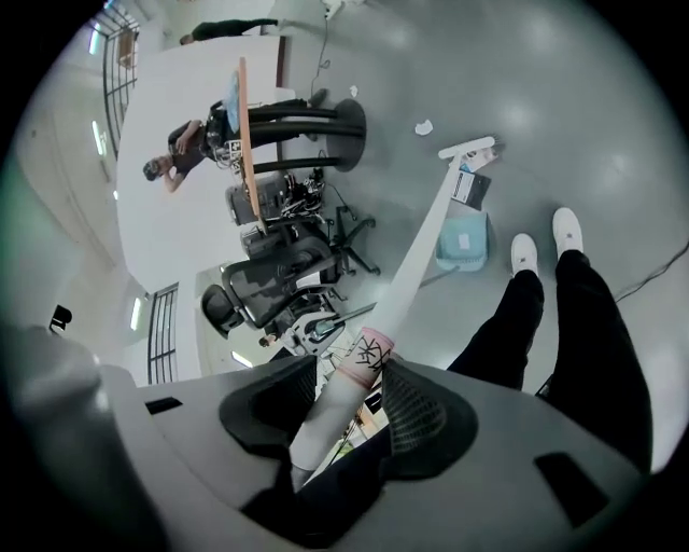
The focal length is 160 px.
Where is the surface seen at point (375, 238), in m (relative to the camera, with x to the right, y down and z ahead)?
(0.218, -0.296, 1.254)

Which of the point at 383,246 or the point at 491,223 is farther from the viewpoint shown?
the point at 383,246

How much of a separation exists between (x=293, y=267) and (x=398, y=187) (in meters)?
0.815

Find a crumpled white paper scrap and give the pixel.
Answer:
(425, 128)

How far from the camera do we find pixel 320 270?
997 mm

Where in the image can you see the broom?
[431,232]

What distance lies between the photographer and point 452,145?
1.757 feet

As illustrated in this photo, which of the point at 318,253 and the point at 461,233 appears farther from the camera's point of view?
the point at 318,253

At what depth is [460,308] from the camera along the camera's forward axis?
754mm

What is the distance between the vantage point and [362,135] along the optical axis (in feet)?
2.789

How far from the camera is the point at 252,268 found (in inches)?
30.01

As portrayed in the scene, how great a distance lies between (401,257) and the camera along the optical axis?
41.79 inches

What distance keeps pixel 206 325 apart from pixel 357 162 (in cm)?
371.7

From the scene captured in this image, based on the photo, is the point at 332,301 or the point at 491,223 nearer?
the point at 491,223

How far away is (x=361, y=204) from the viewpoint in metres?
1.280

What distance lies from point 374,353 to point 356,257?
1.225m

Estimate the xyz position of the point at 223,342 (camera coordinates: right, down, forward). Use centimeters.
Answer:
(-269.4, 143.1, 288.7)

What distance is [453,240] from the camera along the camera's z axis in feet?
2.298

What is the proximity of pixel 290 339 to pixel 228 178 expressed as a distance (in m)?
2.925

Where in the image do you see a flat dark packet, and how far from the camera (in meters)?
(470, 187), 0.546 meters
